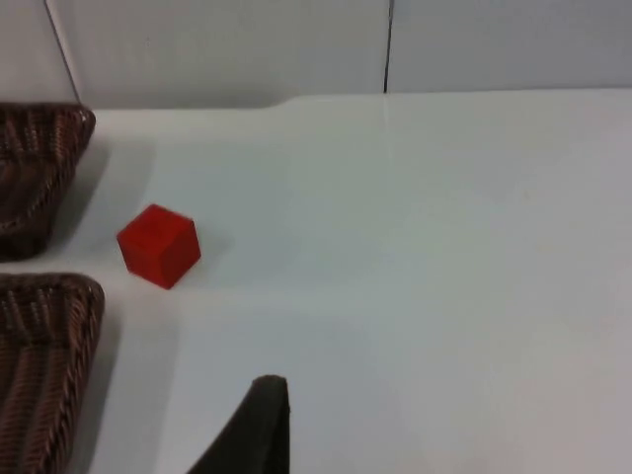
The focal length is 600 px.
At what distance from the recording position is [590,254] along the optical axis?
22.58 inches

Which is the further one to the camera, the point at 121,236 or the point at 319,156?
the point at 319,156

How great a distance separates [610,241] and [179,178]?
448mm

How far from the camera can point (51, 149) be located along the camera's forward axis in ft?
2.17

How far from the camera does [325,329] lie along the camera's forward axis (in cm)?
52.1

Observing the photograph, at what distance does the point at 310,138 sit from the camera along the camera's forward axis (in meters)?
0.71

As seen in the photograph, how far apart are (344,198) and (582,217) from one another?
24.0 cm

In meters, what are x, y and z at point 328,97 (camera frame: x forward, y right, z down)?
(0.775, 0.017, -0.202)

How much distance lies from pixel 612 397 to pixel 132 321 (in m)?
0.40

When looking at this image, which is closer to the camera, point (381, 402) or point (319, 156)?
point (381, 402)

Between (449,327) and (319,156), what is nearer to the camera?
(449,327)

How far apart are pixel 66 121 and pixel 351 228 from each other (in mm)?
322

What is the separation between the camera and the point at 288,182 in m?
0.66

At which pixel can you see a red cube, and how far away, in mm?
(159, 246), 529 mm

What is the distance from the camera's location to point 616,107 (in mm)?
742

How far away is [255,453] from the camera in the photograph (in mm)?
86

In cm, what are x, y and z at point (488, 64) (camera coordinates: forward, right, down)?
(75.0, 21.4, -23.5)

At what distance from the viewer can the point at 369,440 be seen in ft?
1.48
